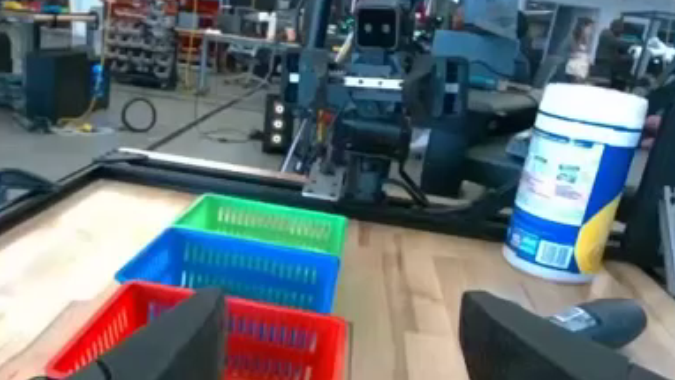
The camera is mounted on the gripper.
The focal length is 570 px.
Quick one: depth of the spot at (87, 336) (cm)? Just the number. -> 30.0
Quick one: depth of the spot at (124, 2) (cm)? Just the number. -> 369.4
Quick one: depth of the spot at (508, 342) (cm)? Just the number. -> 8.8
